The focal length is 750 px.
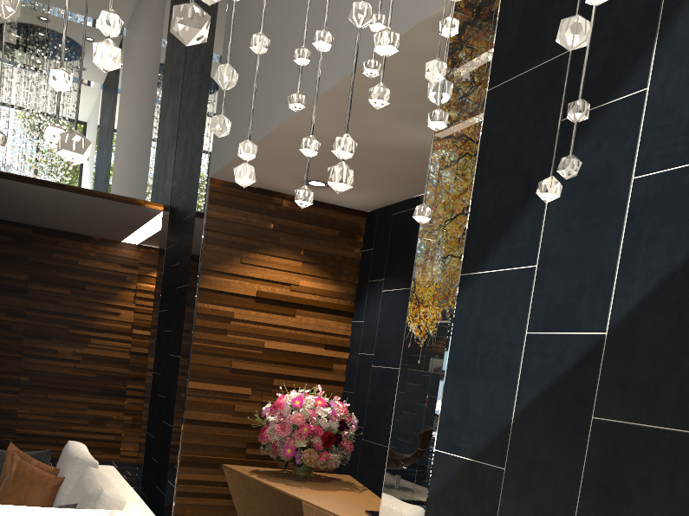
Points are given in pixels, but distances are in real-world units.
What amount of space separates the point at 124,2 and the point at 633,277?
20.2 ft

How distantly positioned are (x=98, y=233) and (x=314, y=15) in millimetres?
5829

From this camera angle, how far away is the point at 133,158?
688 centimetres

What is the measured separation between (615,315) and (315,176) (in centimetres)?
370

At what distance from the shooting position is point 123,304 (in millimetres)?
9533

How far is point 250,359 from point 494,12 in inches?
145

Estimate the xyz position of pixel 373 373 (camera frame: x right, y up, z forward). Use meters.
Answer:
(0.22, -0.85, 5.62)

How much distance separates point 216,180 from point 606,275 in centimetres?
424

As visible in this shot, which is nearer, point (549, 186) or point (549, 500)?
point (549, 186)

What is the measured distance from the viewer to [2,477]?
4.22 m

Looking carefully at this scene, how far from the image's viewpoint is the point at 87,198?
712 cm

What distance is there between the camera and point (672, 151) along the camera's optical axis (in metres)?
1.78

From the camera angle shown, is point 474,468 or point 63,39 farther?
point 474,468

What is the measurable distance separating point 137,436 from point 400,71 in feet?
24.0

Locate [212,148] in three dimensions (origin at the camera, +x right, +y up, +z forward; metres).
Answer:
(-0.96, 0.77, 5.75)

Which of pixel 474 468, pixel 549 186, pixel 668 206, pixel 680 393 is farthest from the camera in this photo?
pixel 474 468

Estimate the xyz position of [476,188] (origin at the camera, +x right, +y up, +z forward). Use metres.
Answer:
(0.40, 0.20, 2.46)

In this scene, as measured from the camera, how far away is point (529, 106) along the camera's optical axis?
230 cm

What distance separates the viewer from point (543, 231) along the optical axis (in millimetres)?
2113

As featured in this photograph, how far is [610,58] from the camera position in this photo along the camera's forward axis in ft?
6.69

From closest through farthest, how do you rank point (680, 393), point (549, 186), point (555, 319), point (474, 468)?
point (549, 186), point (680, 393), point (555, 319), point (474, 468)

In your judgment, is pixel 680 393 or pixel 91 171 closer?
pixel 680 393

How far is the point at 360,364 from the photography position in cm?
585
